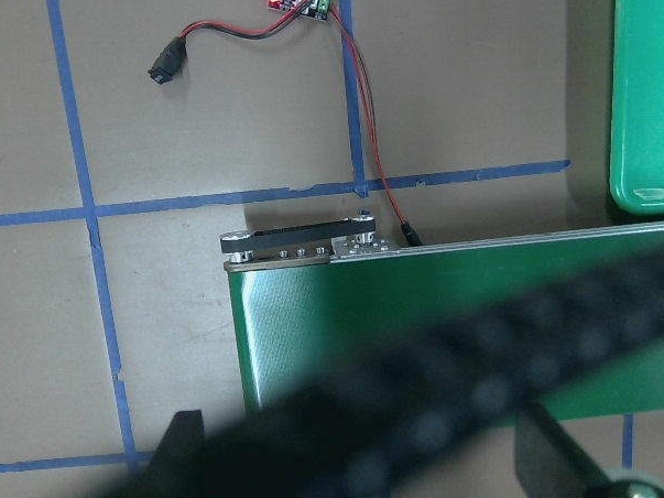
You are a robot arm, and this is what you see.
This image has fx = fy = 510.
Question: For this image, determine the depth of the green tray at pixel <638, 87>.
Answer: Approx. 0.433 metres

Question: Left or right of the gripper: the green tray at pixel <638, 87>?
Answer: Right

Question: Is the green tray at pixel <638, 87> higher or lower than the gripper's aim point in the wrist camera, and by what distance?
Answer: Up: 0.152 metres

